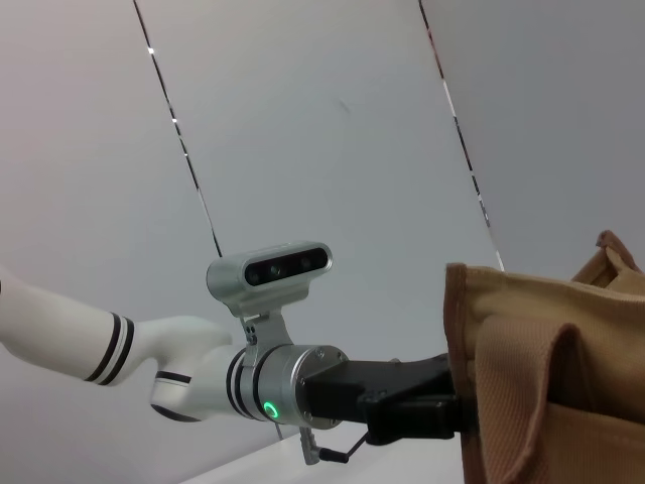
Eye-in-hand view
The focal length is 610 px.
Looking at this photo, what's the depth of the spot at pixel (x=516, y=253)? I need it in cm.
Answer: 99.7 cm
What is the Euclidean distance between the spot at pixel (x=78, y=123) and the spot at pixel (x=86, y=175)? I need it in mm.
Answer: 73 mm
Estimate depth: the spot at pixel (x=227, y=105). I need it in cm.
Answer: 92.1 cm
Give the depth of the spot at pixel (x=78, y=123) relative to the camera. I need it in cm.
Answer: 85.1 cm
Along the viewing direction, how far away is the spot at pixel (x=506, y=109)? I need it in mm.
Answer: 890 mm
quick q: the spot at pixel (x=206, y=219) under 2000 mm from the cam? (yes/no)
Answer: yes
